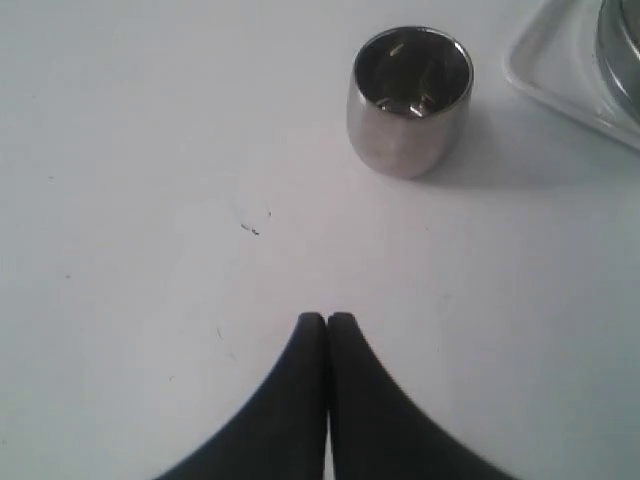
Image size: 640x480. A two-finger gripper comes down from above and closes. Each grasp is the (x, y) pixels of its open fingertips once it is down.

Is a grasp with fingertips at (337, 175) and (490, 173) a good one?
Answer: No

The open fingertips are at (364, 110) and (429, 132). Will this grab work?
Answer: No

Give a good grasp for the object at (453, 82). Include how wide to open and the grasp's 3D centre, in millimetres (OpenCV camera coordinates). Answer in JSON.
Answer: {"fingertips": [[334, 94], [483, 115]], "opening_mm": 89, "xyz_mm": [53, -68, 295]}

